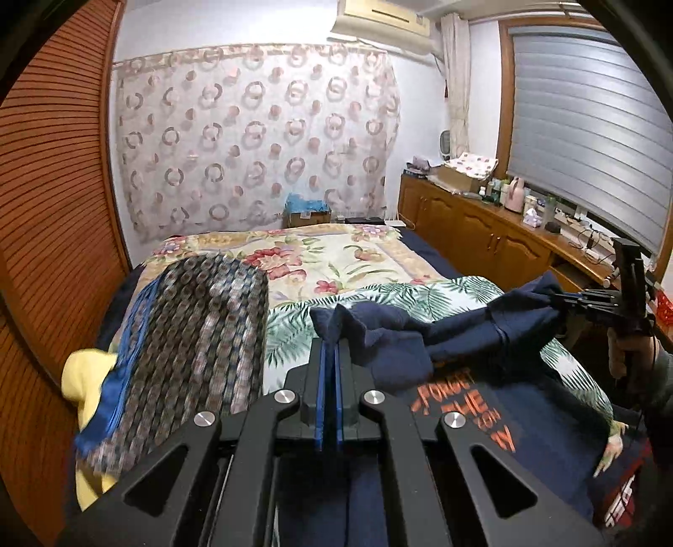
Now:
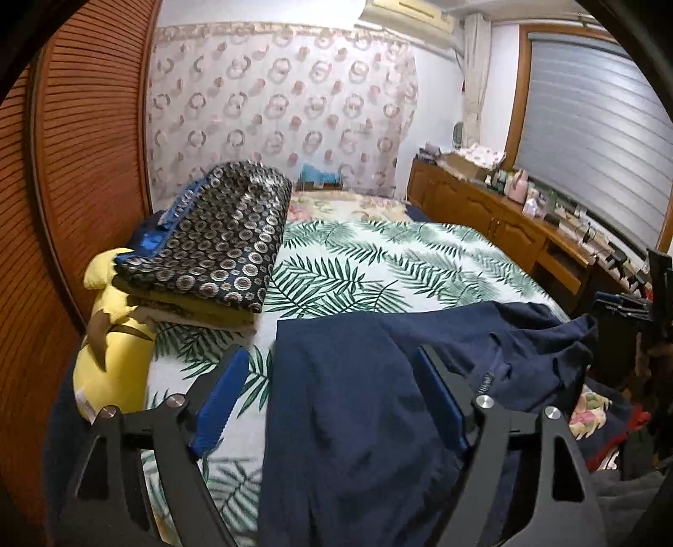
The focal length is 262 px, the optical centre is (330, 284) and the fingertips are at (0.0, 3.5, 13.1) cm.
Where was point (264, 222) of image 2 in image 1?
[234, 375]
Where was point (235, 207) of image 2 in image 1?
[196, 344]
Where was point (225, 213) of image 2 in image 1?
[184, 357]
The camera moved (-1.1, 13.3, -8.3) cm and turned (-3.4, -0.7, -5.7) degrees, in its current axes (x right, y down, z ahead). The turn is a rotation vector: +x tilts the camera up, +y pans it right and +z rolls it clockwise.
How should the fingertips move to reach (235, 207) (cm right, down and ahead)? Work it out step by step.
Same point in image 1: (196, 344)
Lens distortion: too large to triangulate
Depth ≈ 31.3 cm
Right of the camera ≈ -12.2 cm
Down from the camera ≈ -10.0 cm
Offset = (right, down, depth) - fingertips = (-12.2, -10.0, 31.3) - (0.0, 3.5, 13.1) = (-12.2, -13.5, 18.2) cm
Would closing now pinch that exact spot? no
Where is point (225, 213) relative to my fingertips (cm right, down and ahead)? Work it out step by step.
Same point in image 1: (184, 357)
Lens distortion: too large to triangulate
Depth ≈ 30.0 cm
Right of the camera ≈ -13.1 cm
Down from the camera ≈ -8.8 cm
Offset = (right, down, depth) - fingertips = (-13.1, -8.8, 30.0) - (0.0, 3.5, 13.1) = (-13.1, -12.3, 16.9) cm
Would closing now pinch that exact spot? no
